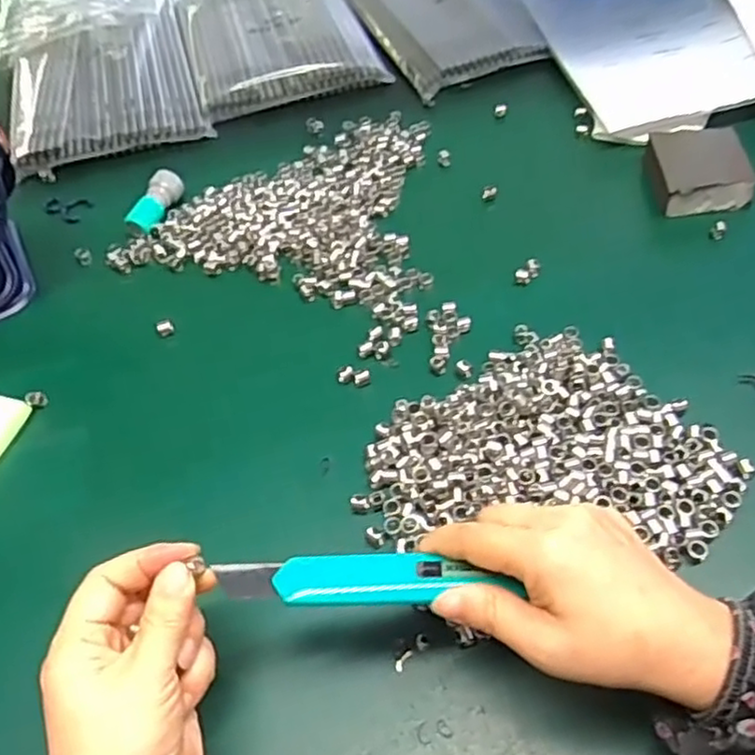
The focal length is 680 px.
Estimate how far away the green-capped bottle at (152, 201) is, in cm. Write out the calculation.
Endpoints: (175, 172), (139, 228)
Actual size ~ 5.6 cm
Apparent size = sqrt((175 - 139)**2 + (228 - 172)**2) = 67 px
Depth = focal length * actual size / apparent size = 680 * 5.6 / 67 = 56.8 cm
